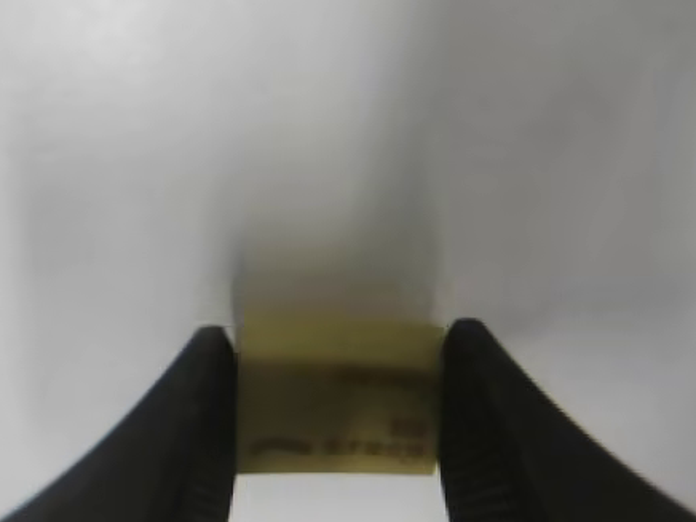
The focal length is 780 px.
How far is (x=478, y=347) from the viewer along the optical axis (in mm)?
109

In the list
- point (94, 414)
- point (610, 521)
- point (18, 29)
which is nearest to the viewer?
point (610, 521)

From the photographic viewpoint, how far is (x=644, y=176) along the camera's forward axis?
115 mm

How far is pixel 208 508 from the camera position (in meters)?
0.099

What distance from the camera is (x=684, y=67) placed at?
0.348 ft

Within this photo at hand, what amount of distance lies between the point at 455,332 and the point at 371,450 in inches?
0.84

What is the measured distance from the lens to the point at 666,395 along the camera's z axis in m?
0.137

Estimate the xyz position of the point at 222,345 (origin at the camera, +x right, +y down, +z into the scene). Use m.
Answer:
(-0.017, 0.012, 0.110)

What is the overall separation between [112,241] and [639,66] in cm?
8.0

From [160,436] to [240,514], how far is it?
0.068 metres

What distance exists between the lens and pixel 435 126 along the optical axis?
0.360 feet

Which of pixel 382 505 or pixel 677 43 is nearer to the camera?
pixel 677 43

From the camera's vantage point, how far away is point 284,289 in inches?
4.89

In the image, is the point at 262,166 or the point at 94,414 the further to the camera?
the point at 94,414

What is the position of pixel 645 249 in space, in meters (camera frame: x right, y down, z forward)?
(0.046, -0.002, 0.122)

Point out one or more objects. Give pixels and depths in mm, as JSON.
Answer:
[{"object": "eraser", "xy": [339, 396], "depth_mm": 114}]

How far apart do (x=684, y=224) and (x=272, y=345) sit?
0.212 feet

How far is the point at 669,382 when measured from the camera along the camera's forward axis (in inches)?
5.32
